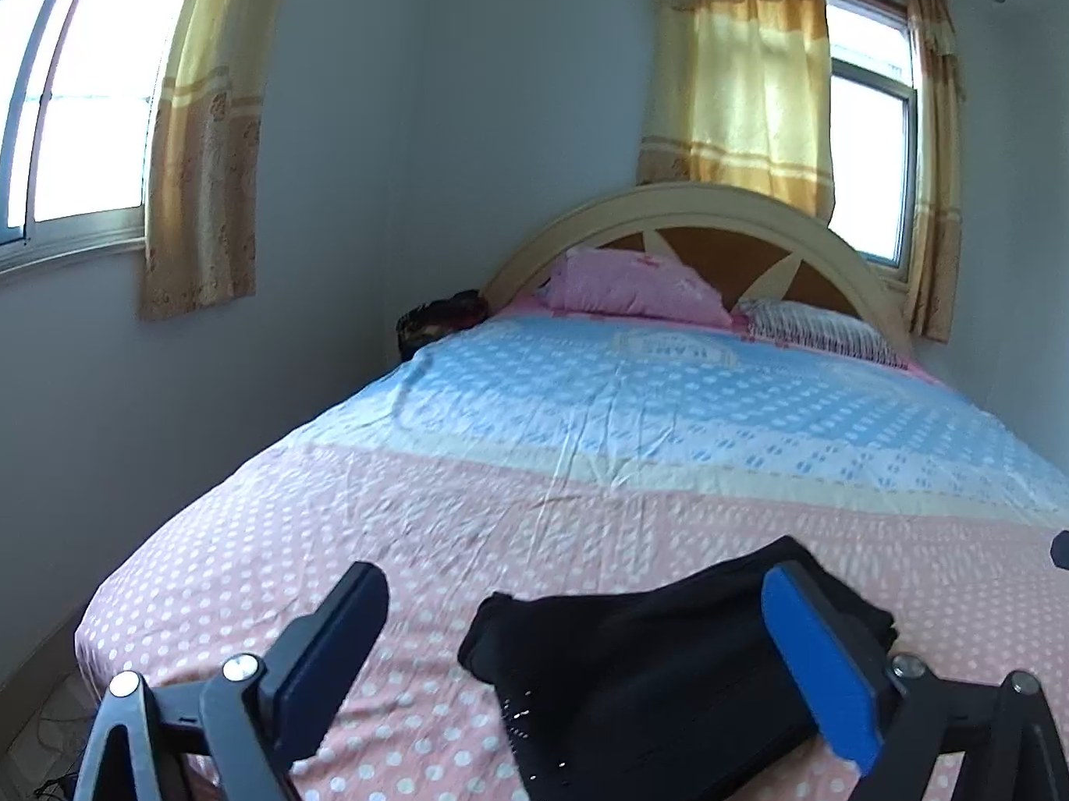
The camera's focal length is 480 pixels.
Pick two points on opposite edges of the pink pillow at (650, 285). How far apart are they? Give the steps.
Physical span ~ 57.7 cm
Endpoints: (551, 275), (719, 293)
Span in pixels = sqrt((719 - 551)**2 + (293 - 275)**2) = 169 px
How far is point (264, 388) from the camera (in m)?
1.292
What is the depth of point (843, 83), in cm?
149.4
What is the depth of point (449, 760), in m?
0.217
